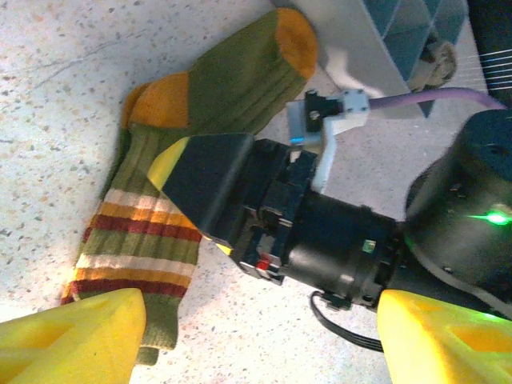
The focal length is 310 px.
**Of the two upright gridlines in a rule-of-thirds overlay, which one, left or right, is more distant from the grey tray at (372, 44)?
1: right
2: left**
2

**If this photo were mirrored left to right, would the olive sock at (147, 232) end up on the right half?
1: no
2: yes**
2

